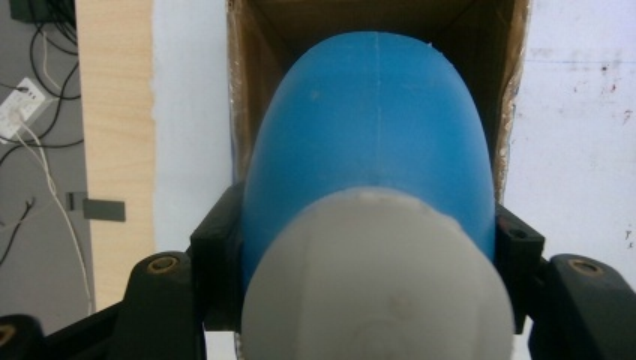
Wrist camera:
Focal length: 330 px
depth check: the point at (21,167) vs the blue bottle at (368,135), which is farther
Farther: the point at (21,167)

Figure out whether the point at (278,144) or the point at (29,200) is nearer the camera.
The point at (278,144) is nearer the lens.

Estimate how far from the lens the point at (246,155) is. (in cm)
12.4 cm from the camera.

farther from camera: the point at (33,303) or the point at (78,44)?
Farther: the point at (33,303)

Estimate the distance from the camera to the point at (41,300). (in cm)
About 111.5 cm from the camera.

